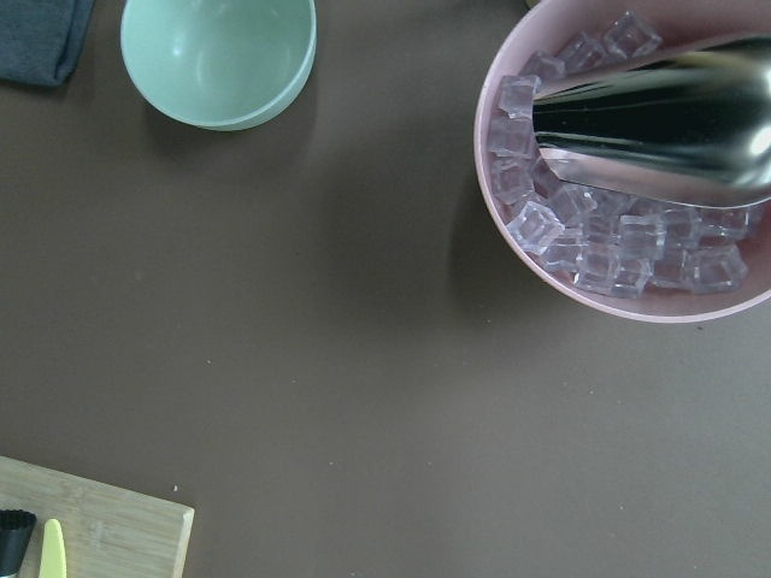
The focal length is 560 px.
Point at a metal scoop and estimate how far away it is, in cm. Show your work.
Position in the image: (670, 125)
Opposite edges: (651, 55), (651, 198)
Span in the image = 198 - 55 = 143 px
True span ≈ 7.6 cm
Depth = focal length · true span / span in the image = 560 · 7.6 / 143 = 29.8 cm
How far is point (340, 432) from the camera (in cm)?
39.7
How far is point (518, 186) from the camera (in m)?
0.34
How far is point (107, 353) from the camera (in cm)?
41.9
